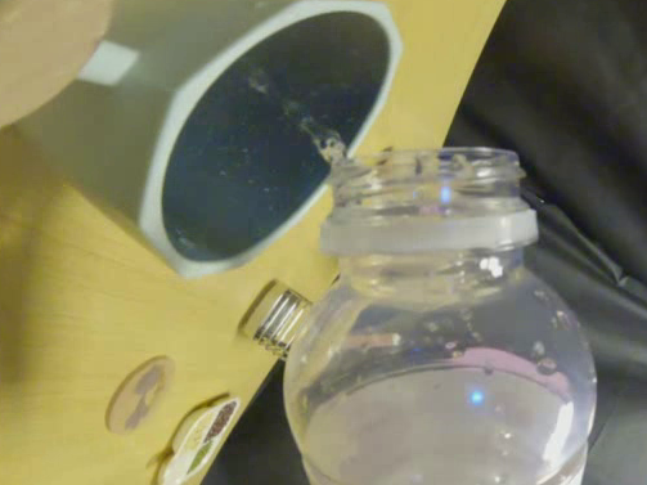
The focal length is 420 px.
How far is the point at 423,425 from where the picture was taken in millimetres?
65

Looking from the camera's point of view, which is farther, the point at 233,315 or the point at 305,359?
the point at 233,315

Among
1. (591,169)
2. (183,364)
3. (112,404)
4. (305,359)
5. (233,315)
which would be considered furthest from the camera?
(591,169)

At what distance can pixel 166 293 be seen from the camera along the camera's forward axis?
0.339 m

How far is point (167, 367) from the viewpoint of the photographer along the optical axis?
1.252 ft

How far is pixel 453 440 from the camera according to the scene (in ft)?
0.204

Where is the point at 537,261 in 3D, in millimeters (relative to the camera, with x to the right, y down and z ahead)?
(504, 39, 916)

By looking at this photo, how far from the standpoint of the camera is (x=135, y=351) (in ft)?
1.059

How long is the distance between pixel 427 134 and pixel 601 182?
1.351ft

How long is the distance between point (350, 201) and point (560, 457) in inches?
2.78

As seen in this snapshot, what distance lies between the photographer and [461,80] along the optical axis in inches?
25.61

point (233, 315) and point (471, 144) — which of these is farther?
point (471, 144)

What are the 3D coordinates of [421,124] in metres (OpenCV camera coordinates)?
(0.143, -0.227, 0.660)

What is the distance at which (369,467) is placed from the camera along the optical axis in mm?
67

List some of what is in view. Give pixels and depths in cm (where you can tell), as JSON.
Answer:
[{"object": "wooden table", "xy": [4, 372]}, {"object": "round cork coaster", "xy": [16, 48]}, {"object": "small ridged bottle cap", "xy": [273, 319], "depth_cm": 46.5}, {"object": "grey cup", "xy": [236, 134]}, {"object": "clear plastic bottle", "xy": [441, 398]}]

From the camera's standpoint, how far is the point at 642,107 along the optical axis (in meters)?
0.594

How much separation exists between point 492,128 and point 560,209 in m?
0.284

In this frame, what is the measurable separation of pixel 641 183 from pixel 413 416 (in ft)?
2.974
